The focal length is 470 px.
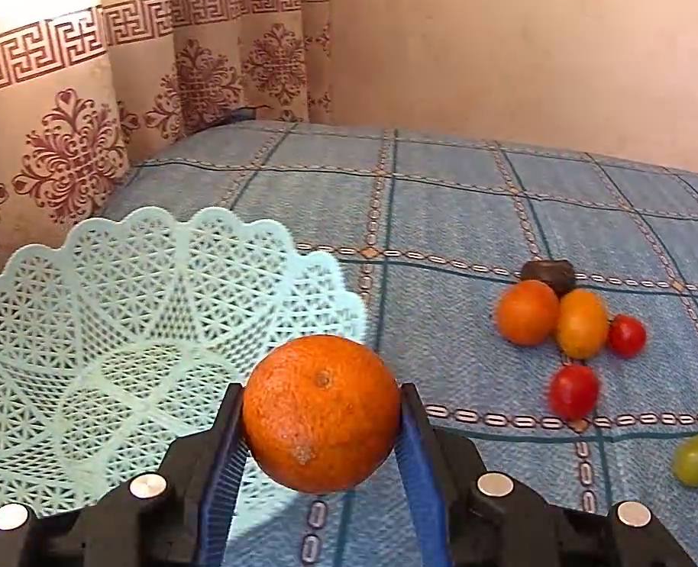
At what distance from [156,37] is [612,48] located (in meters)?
1.02

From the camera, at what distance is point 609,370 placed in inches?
9.65

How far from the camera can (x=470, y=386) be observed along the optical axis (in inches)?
9.32

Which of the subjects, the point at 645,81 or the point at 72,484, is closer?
the point at 72,484

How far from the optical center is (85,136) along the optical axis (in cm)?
36.3

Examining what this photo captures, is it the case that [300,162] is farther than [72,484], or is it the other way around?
[300,162]

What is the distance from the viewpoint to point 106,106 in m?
0.38

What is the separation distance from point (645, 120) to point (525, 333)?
3.546ft

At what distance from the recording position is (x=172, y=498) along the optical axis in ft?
0.24

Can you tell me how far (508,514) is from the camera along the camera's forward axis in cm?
6.8

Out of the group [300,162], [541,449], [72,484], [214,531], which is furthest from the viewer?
[300,162]

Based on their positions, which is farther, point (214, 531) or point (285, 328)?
point (285, 328)

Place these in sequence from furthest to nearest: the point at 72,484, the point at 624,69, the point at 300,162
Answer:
the point at 624,69 → the point at 300,162 → the point at 72,484

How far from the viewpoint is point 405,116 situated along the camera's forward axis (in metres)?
1.11

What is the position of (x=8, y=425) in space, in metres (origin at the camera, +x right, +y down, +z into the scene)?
(-0.165, 0.071, 0.179)

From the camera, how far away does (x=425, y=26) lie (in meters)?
0.98

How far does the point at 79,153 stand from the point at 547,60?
40.35 inches

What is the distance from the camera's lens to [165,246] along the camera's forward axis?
26.3cm

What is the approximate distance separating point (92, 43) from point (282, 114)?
1.543 ft

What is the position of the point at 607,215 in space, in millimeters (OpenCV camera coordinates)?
(243, -63, 390)

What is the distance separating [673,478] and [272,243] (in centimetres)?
25.2

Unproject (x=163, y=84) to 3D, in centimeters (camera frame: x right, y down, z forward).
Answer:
(-20.6, -22.6, 46.7)

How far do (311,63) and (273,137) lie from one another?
0.62 metres
